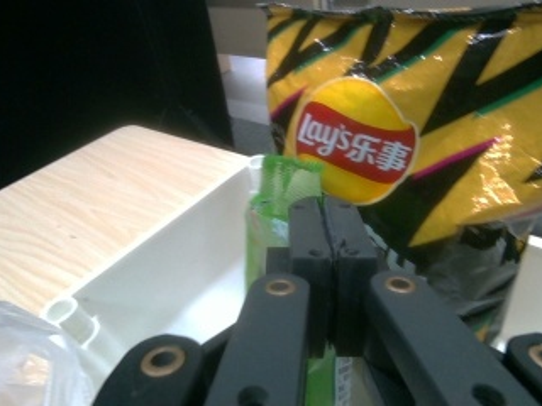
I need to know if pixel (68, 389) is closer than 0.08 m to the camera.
no
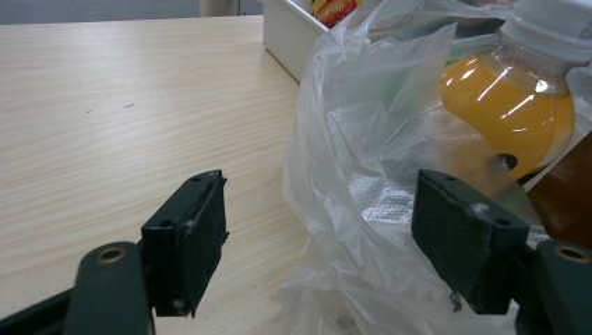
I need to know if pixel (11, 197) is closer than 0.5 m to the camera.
yes
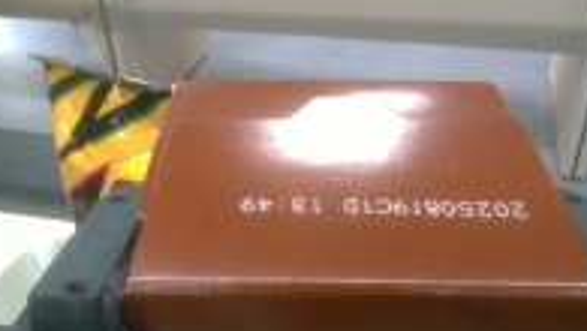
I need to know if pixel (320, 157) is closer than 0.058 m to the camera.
no
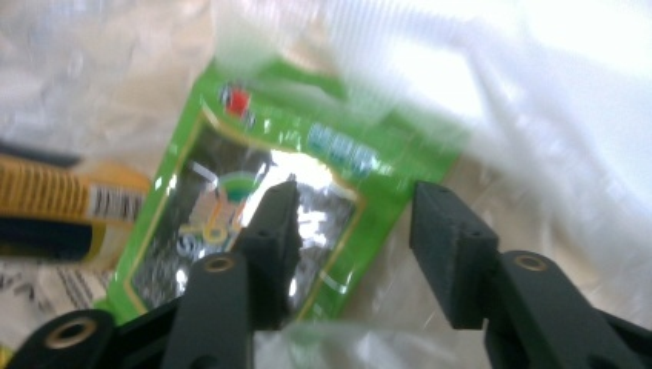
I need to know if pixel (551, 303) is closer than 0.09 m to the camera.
yes
